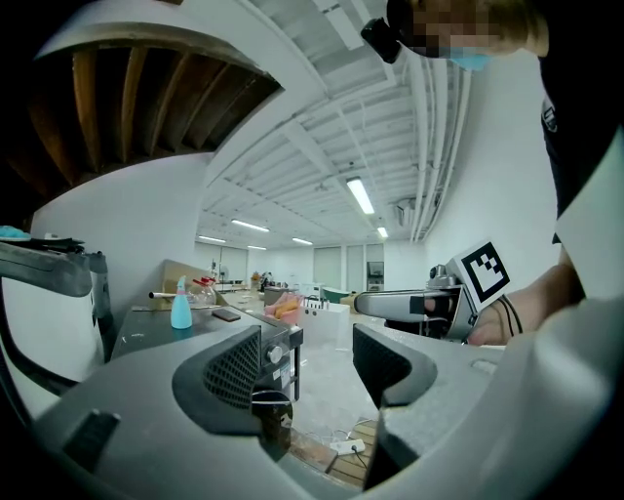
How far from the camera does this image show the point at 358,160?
1980 mm

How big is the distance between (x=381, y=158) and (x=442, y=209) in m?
1.826

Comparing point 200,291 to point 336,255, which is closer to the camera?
point 200,291

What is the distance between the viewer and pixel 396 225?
4374 millimetres

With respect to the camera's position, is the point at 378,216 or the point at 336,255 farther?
the point at 336,255

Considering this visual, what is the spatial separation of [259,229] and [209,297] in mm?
4424

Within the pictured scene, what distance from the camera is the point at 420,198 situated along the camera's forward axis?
6.772 ft

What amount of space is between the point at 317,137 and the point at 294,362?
102.90 inches

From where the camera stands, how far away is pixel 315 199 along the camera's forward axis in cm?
346.2

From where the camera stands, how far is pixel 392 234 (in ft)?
15.956

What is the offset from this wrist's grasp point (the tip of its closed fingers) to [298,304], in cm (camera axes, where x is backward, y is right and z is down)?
(-318.0, -23.3, 117.5)

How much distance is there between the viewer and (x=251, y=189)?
3061 millimetres

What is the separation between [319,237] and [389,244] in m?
2.733

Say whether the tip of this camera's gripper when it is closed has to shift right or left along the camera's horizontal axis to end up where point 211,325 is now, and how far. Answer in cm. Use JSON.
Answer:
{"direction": "left", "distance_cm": 43.7}

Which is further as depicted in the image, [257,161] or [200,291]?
[257,161]

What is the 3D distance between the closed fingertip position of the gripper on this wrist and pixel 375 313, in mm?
79

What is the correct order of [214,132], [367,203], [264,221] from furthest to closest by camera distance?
1. [264,221]
2. [367,203]
3. [214,132]

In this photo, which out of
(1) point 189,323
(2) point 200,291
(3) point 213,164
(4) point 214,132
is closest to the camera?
(1) point 189,323

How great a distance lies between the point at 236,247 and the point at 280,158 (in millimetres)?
5124

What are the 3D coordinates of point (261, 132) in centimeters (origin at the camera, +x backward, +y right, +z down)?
(-125.2, -49.2, -126.2)

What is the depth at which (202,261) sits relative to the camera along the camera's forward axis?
206.82 inches

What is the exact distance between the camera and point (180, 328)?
1.405 ft

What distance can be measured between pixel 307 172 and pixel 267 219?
300.8cm

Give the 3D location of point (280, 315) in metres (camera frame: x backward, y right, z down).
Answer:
(-2.898, -0.592, 1.354)

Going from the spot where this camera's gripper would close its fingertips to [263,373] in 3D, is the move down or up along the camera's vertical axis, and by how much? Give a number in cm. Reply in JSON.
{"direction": "down", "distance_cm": 38.9}

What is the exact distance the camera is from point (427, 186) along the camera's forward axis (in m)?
1.968

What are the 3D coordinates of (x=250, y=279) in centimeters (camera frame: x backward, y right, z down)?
(-630.3, -264.6, 127.8)
